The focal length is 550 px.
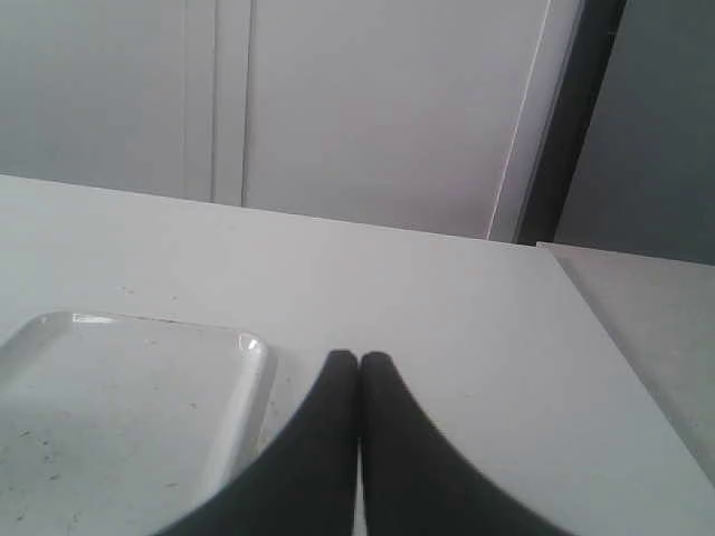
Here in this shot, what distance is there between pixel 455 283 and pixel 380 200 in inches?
13.69

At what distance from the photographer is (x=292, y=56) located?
889 mm

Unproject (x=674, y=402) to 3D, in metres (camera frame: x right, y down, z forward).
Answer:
(0.274, 0.137, 0.479)

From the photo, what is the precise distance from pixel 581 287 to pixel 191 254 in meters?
0.47

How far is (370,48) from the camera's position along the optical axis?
87.2cm

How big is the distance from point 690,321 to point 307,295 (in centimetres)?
43.0

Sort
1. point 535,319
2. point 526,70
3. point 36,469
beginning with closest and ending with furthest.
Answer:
point 36,469, point 535,319, point 526,70

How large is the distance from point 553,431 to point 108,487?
0.31 metres

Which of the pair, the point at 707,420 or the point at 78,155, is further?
the point at 78,155

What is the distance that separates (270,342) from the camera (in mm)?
496

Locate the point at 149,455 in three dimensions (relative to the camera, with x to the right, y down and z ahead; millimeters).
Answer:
(-136, 138, 363)

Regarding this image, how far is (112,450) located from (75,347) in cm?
12.8

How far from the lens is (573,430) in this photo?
429mm

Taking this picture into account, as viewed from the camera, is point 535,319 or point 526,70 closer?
point 535,319

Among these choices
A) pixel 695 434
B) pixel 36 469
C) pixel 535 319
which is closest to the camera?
pixel 36 469

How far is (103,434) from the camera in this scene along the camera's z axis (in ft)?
1.23

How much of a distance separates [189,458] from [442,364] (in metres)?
0.23

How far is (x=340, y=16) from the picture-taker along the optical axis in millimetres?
860

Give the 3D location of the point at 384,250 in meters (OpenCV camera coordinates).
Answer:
(0.036, 0.009, 0.707)

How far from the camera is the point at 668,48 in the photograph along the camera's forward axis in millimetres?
801

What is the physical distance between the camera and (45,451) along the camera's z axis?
35.7 cm

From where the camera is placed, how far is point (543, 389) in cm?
47.3

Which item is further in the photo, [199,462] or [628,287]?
[628,287]
